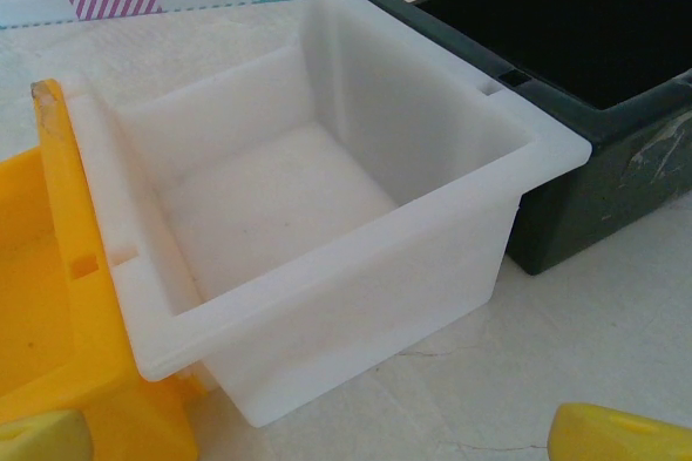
Would lifting the black bin at (594,47) straight up in the picture leave it on the left side of the image?
no
Which half, top or bottom, does the black bin at (594,47) occupy after the frame is given a three-quarter turn anticlockwise?
bottom
